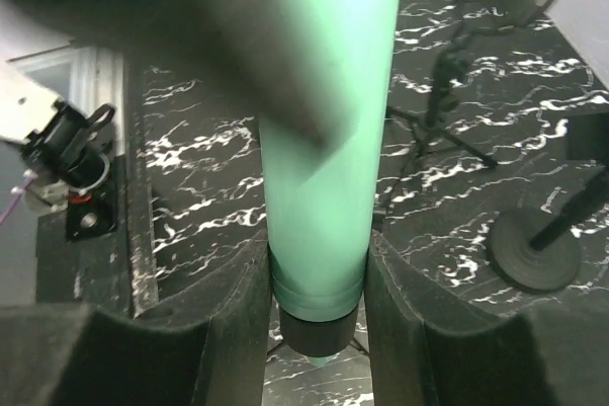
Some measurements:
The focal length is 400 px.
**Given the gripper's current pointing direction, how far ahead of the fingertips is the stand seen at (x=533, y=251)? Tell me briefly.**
Around 16.7 cm to go.

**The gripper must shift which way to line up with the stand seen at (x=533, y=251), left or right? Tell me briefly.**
Right, as far as I can tell.

